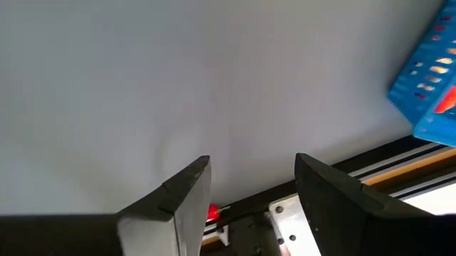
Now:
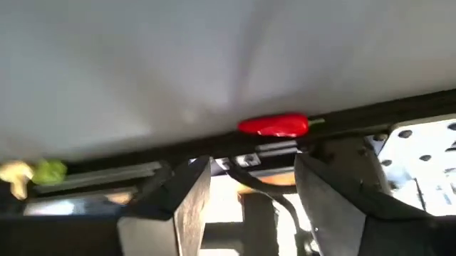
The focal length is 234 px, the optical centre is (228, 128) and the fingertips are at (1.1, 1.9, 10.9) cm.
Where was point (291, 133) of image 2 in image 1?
[208, 219]
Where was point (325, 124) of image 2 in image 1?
[231, 209]
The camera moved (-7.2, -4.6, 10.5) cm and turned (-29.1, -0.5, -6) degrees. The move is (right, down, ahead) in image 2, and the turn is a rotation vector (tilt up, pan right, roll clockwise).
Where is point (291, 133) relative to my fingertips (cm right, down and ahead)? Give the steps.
Match in image 1: (208, 219)
Lens distortion: small
With the camera's turn undone = (208, 219) rotated by (29.1, 0.5, 6) degrees = (208, 94)
Shift in x = 208 - 291 = -83 px
Pixels from centre = 208 - 228 = -20 px
Depth = (focal length * move right - pixels from centre * move ahead) / shift = (234 * (-7.2) - (-20) * 10.5) / (-83) = (-1684.8 - (-210)) / (-83) = -1474.8 / (-83) = 17.8 cm
Right of the camera = (x - centre x) * depth / focal length = (291 - 228) * 17.8 / 234 = 4.8 cm
Down from the camera = (y - centre y) * depth / focal length = (133 - 128) * 17.8 / 234 = 0.4 cm
Offset = (right, down, depth) - fingertips = (4.8, 0.4, 17.8) - (1.1, 1.9, 10.9) = (3.7, -1.5, 6.9) cm
Between the fingers? no
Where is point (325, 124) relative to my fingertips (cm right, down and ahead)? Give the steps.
Match in image 1: (231, 209)
Lens distortion: small
With the camera's turn undone = (231, 209) rotated by (29.1, 0.5, 6) degrees = (231, 87)
Shift in x = 231 - 325 = -94 px
Pixels from centre = 231 - 228 = 3 px
Depth = (focal length * move right - pixels from centre * move ahead) / shift = (234 * (-7.2) - 3 * 10.5) / (-94) = (-1684.8 - 31.5) / (-94) = -1716.3 / (-94) = 18.3 cm
Right of the camera ≈ 7.7 cm
Down from the camera ≈ -0.4 cm
Offset = (right, down, depth) - fingertips = (7.7, -0.4, 18.3) - (1.1, 1.9, 10.9) = (6.6, -2.3, 7.4) cm
Between the fingers? no
